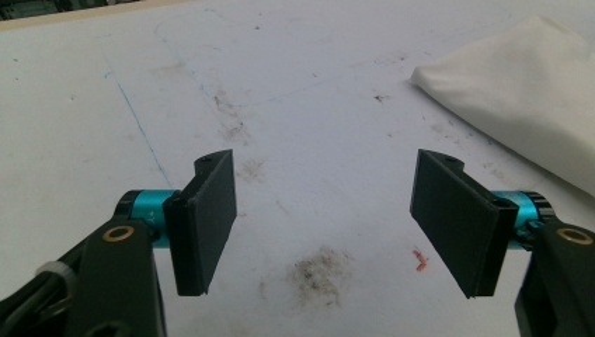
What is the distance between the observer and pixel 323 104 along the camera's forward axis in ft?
0.776

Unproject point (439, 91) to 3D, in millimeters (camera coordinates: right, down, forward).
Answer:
(116, -62, 247)

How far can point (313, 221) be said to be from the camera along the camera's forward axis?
0.550 feet

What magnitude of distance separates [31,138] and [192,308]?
0.160 meters

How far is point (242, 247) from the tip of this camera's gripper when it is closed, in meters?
0.069

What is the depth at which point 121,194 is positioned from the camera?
17.0cm

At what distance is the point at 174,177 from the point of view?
0.181m

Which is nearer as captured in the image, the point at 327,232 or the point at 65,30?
the point at 327,232

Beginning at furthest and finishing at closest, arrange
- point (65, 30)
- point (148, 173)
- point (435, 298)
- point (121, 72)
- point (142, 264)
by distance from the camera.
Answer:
point (65, 30)
point (121, 72)
point (148, 173)
point (435, 298)
point (142, 264)

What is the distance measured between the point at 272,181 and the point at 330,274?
0.064 m

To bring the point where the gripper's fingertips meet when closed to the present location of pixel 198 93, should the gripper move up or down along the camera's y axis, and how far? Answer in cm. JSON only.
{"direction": "up", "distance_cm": 6.0}

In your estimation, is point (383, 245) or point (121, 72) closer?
point (383, 245)

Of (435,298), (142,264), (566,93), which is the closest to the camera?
(142,264)

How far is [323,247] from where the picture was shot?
0.158 metres

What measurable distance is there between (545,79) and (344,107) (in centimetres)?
14.8

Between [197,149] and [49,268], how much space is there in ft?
0.449

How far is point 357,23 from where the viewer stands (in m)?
0.339

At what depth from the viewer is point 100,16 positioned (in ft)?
1.020

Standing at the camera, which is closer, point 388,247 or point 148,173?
point 388,247

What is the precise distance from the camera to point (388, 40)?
317mm

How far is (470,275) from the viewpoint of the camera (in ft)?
0.256

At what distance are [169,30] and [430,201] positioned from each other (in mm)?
302

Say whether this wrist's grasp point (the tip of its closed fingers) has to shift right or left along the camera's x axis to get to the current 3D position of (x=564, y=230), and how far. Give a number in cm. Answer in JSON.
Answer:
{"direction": "right", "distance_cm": 5.1}

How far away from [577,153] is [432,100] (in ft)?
0.331

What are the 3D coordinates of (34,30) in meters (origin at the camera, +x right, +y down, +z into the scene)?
(-0.246, -0.129, 0.282)

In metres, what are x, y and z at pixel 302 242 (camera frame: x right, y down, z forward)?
(0.002, 0.038, 0.159)

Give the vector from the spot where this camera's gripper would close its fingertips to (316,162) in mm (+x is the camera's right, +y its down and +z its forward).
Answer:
(2, -6, 85)
